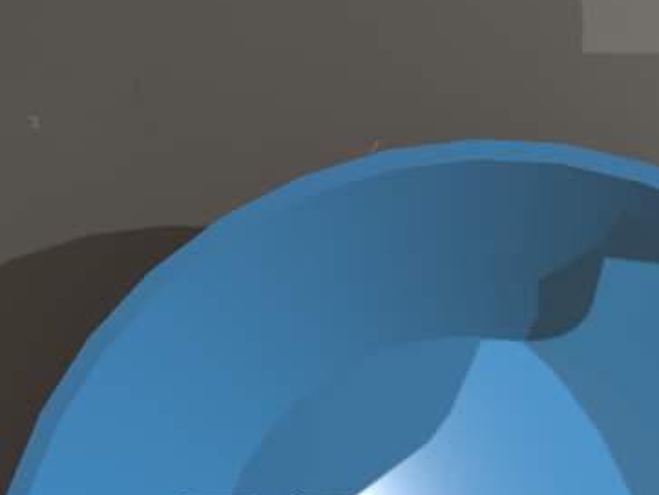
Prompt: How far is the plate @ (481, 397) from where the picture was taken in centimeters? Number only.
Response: 17.9

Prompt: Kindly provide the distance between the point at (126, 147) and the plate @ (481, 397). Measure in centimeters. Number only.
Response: 7.4

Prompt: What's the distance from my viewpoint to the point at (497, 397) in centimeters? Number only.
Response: 17.9

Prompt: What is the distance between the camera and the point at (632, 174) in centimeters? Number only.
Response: 15.5

